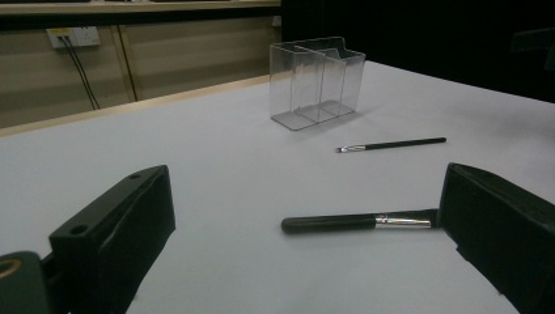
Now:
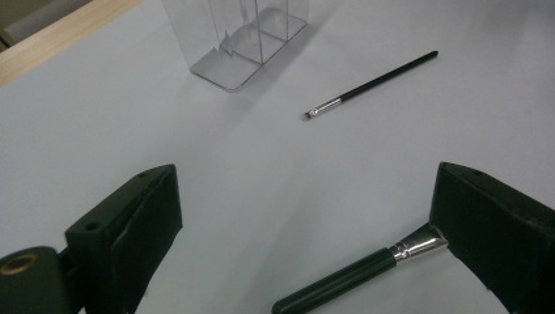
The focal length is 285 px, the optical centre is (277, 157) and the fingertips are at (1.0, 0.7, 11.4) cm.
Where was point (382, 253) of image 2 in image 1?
[367, 215]
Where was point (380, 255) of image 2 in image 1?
[363, 216]
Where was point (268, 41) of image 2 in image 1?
[325, 114]
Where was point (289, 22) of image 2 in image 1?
[341, 108]
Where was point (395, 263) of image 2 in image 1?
[375, 224]
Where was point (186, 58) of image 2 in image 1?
[271, 111]
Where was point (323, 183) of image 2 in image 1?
[338, 182]
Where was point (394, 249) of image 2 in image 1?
[377, 215]
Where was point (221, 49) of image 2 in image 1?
[294, 112]
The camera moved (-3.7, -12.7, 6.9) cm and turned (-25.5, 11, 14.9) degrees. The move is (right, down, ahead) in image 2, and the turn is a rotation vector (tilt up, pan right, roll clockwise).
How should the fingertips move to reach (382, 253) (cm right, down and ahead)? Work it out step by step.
Match in image 1: (367, 215)
Lens distortion: small
Corrected for the turn = (367, 215) rotated by (25.5, -11, -14.9) degrees = (306, 69)
Parallax in y = 69 − 253 = -184 px
Pixels from centre = 69 − 157 = -88 px
Depth = (focal length × move down − pixels from centre × move ahead) ÷ parallax = (285 × (-12.7) − (-88) × 6.9) ÷ (-184) = (-3619.5 − (-607.2)) ÷ (-184) = -3012.3 ÷ (-184) = 16.4 cm
Right of the camera = (x − centre x) × depth ÷ focal length = (382 − 277) × 16.4 ÷ 285 = 6.0 cm
Down from the camera = (y − centre y) × depth ÷ focal length = (253 − 157) × 16.4 ÷ 285 = 5.5 cm
Offset = (right, down, depth) − fingertips = (6.0, 5.5, 16.4) − (1.0, 0.7, 11.4) = (5.0, 4.8, 5.0) cm
Between the fingers? no
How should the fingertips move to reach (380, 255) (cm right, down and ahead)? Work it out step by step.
Match in image 1: (363, 216)
Lens distortion: small
Corrected for the turn = (363, 216) rotated by (25.5, -11, -14.9) degrees = (302, 71)
Parallax in y = 71 − 255 = -184 px
Pixels from centre = 71 − 157 = -86 px
Depth = (focal length × move down − pixels from centre × move ahead) ÷ parallax = (285 × (-12.7) − (-86) × 6.9) ÷ (-184) = (-3619.5 − (-593.4)) ÷ (-184) = -3026.1 ÷ (-184) = 16.4 cm
Right of the camera = (x − centre x) × depth ÷ focal length = (380 − 277) × 16.4 ÷ 285 = 5.9 cm
Down from the camera = (y − centre y) × depth ÷ focal length = (255 − 157) × 16.4 ÷ 285 = 5.6 cm
Offset = (right, down, depth) − fingertips = (5.9, 5.6, 16.4) − (1.0, 0.7, 11.4) = (4.9, 4.9, 5.0) cm
Between the fingers? no
